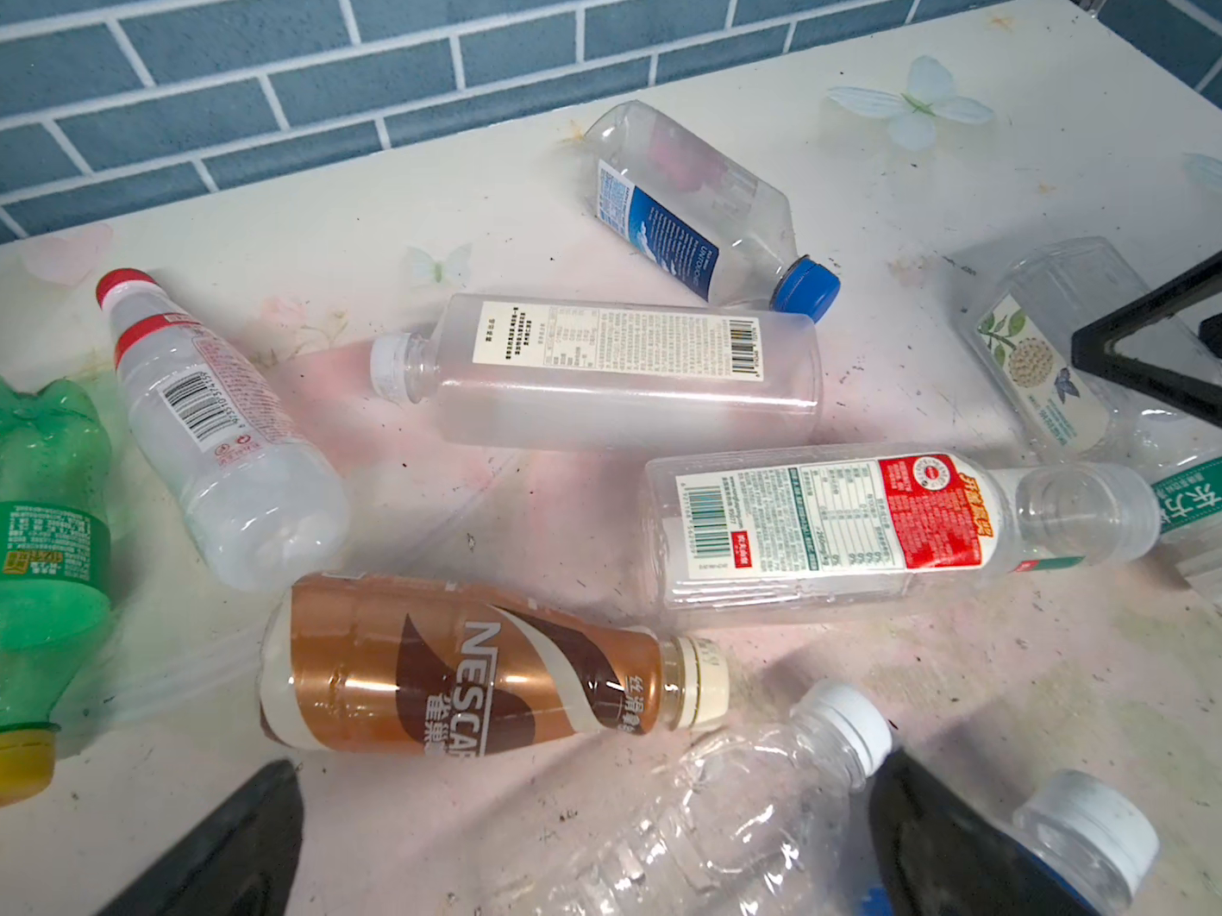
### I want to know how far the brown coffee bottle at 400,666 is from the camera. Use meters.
0.193 meters

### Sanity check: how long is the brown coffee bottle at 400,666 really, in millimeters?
162 millimeters

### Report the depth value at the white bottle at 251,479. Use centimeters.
22.8 centimeters

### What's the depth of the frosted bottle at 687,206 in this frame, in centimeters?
31.5 centimeters

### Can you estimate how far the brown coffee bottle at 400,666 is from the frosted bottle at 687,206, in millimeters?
254 millimeters

